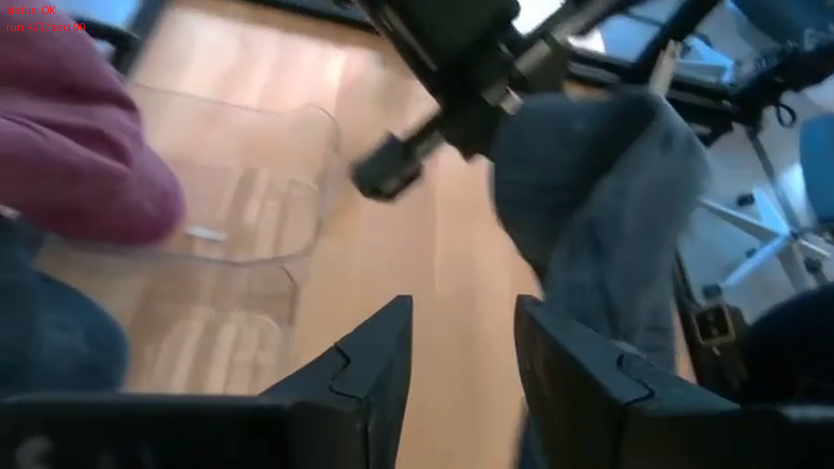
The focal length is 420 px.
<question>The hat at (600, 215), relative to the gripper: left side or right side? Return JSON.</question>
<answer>{"answer": "right"}</answer>
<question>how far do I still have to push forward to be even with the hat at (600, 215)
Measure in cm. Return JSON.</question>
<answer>{"answer_cm": 2.9}</answer>
